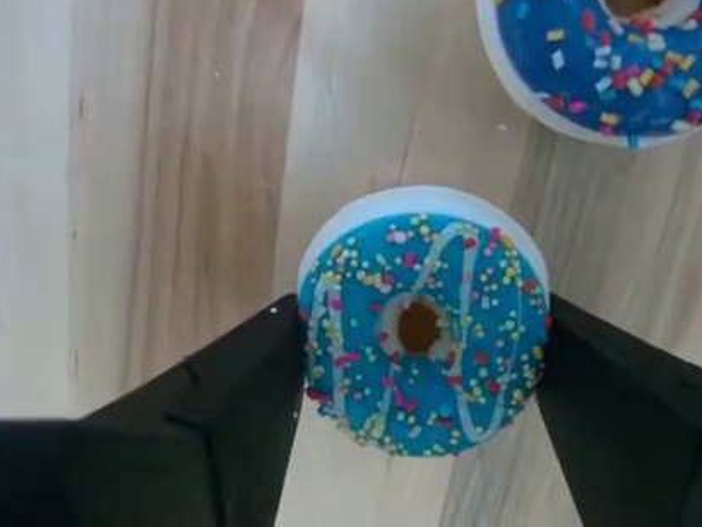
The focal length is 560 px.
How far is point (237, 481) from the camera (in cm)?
6.6
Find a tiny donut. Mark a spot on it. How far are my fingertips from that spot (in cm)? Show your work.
Where the fingertips would meet: at (422, 322), depth ≈ 11.0 cm
Tiny donut: at (422, 269), depth ≈ 8.5 cm
Forward = object depth − fingertip depth = 8.5 − 11.0 = -2.5 cm
Right of the fingertips ≈ -0.2 cm
Down from the fingertips ≈ -1.2 cm
Distance = √(forward² + right² + down²) = √((-2.5)² + (-0.2)² + (-1.2)²) = 2.8 cm
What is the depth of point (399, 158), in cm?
10.2
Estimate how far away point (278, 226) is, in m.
0.107
